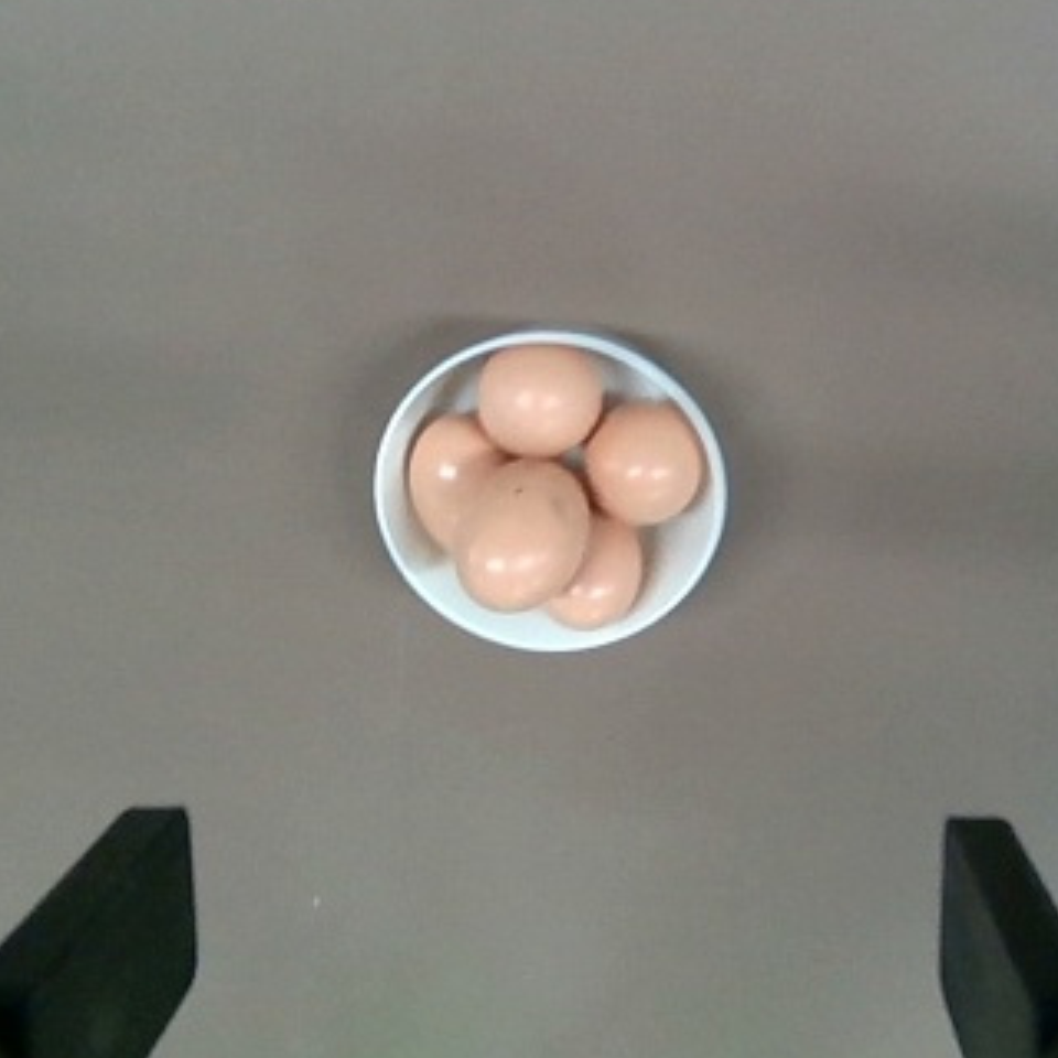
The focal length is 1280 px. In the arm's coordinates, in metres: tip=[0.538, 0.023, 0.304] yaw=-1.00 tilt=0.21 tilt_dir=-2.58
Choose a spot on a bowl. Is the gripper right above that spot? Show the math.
Bowl: pixel (679, 547)
Where the gripper would land: (622, 266)
Gap right in the picture ≈ 0.019 m
Gap up in the picture ≈ -0.095 m
Picture right, in the arm's axes = (cos(yaw), sin(yaw)) = (cos(-1.00), sin(-1.00)) = (0.540, -0.841)
Picture up, in the arm's axes = (-sin(yaw), cos(yaw)) = (0.841, 0.540)
Move = gap right · picture right + gap up · picture up = 0.019 · (0.540, -0.841) + (-0.095) · (0.841, 0.540) = (-0.070, -0.067) m
Goal = tip + move = (0.538, 0.023) + (-0.070, -0.067) = (0.468, -0.044) m
Distance to move = √((-0.070)² + (-0.067)²) = 0.097 m
Lined up (within 0.02 m)? 0.097 ≥ 0.02, so no
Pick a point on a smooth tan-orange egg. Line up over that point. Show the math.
Smooth tan-orange egg: pixel (643, 457)
Where the gripper would land: (622, 266)
Gap right in the picture ≈ 0.006 m
Gap up in the picture ≈ -0.053 m
Picture right, in the arm's axes = (cos(yaw), sin(yaw)) = (cos(-1.00), sin(-1.00)) = (0.540, -0.841)
Picture up, in the arm's axes = (-sin(yaw), cos(yaw)) = (0.841, 0.540)
Move = gap right · picture right + gap up · picture up = 0.006 · (0.540, -0.841) + (-0.053) · (0.841, 0.540) = (-0.041, -0.034) m
Goal = tip + move = (0.538, 0.023) + (-0.041, -0.034) = (0.497, -0.011) m
Distance to move = √((-0.041)² + (-0.034)²) = 0.053 m
Lined up before moving (within 0.02 m)? 0.053 ≥ 0.02, so no
